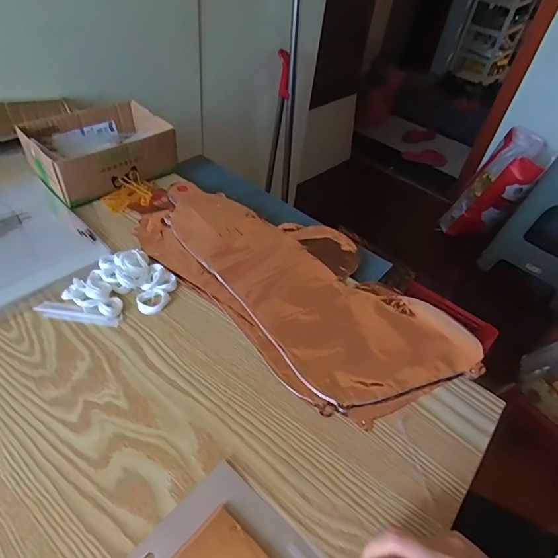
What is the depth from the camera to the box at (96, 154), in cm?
61.9
